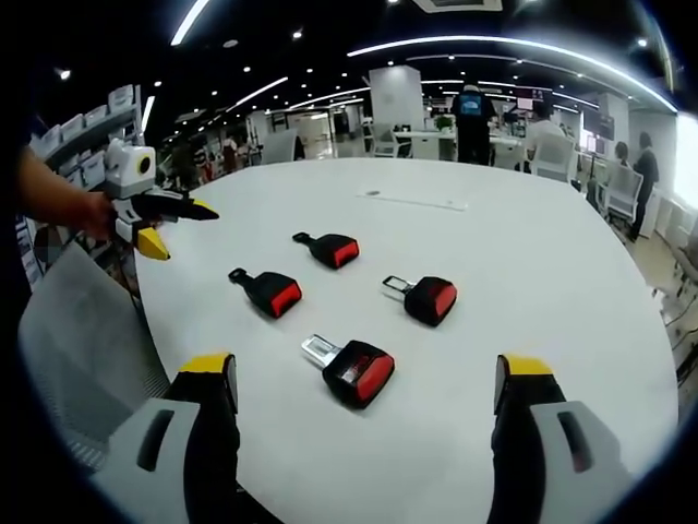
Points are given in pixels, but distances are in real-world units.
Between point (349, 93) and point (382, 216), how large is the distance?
21.424 feet

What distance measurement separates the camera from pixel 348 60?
394.6 cm

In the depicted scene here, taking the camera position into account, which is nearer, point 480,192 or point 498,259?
point 498,259

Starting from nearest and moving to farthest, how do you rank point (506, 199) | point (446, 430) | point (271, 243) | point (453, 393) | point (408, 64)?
1. point (446, 430)
2. point (453, 393)
3. point (271, 243)
4. point (506, 199)
5. point (408, 64)

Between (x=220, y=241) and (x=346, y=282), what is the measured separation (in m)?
0.375

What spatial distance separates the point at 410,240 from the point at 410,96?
16.930 ft

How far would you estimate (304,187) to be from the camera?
0.816 meters

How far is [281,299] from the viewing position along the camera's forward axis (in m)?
0.263

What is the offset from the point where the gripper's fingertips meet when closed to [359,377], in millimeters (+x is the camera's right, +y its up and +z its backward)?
(-1, -30, -39)

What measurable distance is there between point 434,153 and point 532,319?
9.848ft

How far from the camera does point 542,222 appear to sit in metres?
0.414

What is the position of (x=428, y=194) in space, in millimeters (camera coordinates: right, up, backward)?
(201, 179, -605)

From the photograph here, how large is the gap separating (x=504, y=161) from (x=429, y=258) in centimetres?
264.1

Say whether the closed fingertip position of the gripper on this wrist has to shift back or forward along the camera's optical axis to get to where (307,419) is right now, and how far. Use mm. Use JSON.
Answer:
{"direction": "forward", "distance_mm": 32}

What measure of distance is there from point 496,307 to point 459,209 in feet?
1.074

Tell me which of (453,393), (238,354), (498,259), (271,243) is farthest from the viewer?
(271,243)

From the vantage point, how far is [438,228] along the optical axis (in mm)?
424

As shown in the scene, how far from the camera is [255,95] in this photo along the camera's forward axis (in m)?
4.744

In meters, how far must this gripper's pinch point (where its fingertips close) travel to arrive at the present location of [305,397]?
0.093

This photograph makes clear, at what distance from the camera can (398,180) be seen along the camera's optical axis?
75.8cm

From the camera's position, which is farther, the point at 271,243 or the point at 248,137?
the point at 248,137

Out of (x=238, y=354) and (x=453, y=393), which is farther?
(x=238, y=354)

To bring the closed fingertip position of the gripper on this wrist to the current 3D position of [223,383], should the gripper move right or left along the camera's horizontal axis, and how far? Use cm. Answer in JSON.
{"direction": "left", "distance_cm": 5.7}

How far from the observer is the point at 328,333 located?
0.790ft

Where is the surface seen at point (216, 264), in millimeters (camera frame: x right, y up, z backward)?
(-276, -11, -400)

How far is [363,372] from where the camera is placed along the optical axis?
168mm

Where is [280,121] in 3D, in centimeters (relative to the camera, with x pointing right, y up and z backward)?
(-206.5, 379.2, -534.6)
